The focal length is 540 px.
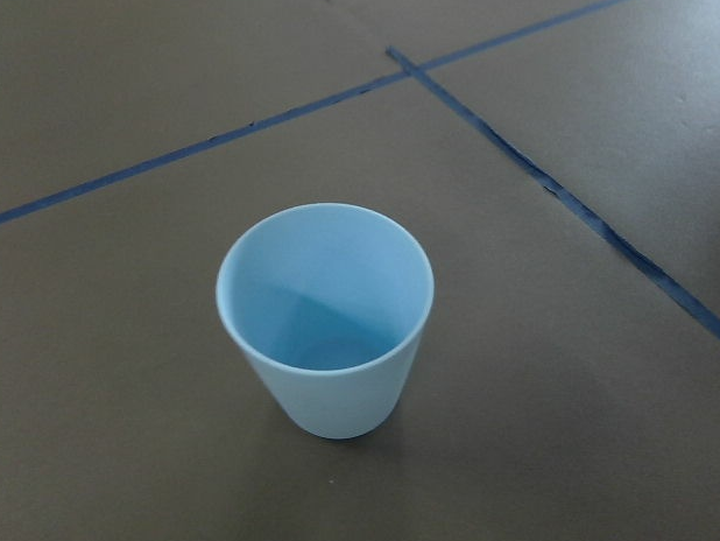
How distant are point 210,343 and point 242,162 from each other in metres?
0.130

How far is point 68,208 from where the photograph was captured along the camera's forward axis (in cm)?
32.8

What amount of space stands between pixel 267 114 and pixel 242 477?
0.242 meters

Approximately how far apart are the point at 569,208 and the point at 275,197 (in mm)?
179

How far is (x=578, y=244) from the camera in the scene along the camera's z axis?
314 mm

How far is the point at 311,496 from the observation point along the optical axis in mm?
236

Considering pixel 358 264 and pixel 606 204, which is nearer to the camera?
pixel 358 264

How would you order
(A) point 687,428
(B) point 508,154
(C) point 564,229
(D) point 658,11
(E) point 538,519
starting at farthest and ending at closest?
(D) point 658,11 > (B) point 508,154 > (C) point 564,229 > (A) point 687,428 > (E) point 538,519

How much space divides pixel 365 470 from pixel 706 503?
0.149 metres

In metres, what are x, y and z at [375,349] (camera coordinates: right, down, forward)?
(0.008, 0.038, 0.264)

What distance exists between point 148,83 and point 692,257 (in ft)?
1.240

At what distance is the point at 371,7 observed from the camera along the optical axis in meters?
0.455

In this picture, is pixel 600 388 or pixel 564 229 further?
pixel 564 229

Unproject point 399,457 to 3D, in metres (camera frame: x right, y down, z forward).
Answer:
(0.018, 0.085, 0.246)

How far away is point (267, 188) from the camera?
0.337 meters

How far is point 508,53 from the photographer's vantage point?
1.376 ft

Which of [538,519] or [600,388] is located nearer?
[538,519]

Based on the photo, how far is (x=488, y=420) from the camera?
0.835 feet

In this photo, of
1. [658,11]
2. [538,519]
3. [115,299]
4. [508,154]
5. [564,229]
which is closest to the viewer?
[538,519]

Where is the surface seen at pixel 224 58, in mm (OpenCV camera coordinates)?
(-103, -161, 413)

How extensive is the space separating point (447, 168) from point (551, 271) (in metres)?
0.094

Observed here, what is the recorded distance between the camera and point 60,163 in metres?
0.349

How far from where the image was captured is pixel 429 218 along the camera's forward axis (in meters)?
0.325
